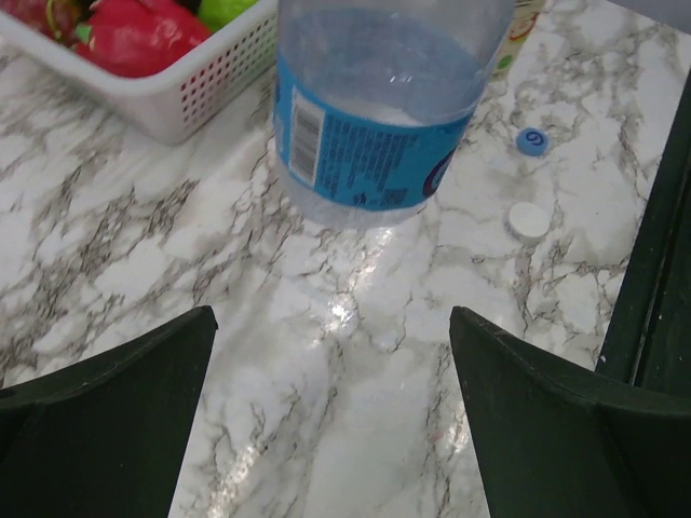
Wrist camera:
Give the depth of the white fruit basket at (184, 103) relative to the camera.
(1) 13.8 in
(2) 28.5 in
(1)

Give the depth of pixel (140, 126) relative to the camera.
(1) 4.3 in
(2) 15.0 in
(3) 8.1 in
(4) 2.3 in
(2)

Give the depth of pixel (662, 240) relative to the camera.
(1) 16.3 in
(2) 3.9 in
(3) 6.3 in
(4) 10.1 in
(1)

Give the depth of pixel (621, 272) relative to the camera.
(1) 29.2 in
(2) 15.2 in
(2)

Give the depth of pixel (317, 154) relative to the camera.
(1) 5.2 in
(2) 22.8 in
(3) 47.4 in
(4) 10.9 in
(1)

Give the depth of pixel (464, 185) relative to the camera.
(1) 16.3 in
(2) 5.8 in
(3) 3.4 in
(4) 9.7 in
(1)

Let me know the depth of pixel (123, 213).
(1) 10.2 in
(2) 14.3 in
(2)

